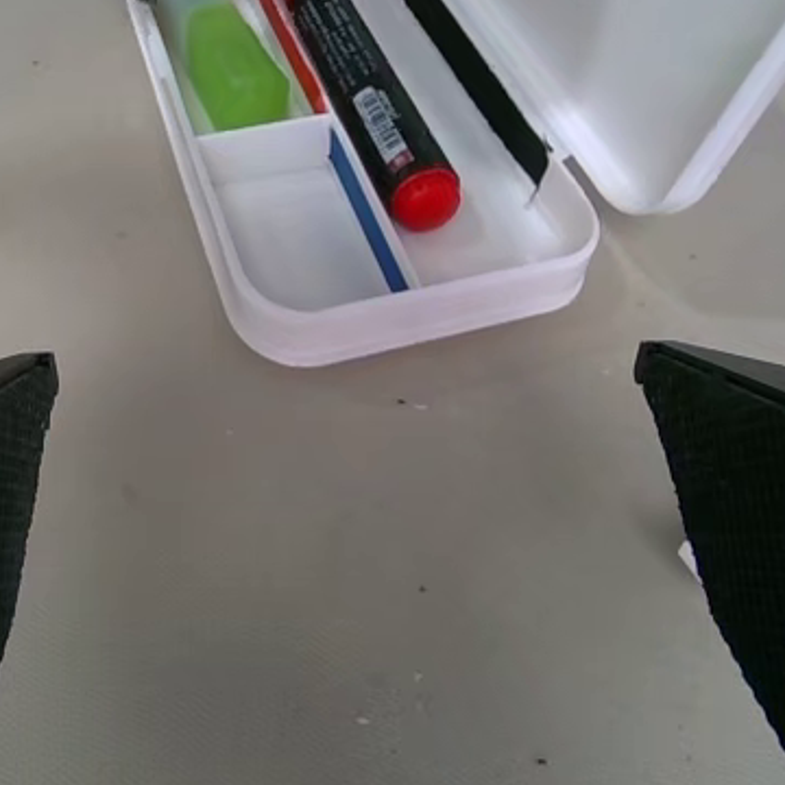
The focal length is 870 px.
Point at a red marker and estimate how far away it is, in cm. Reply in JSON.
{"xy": [413, 175], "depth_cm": 21.7}
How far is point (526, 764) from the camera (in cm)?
15.6
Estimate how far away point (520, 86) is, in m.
0.238
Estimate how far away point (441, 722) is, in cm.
16.2
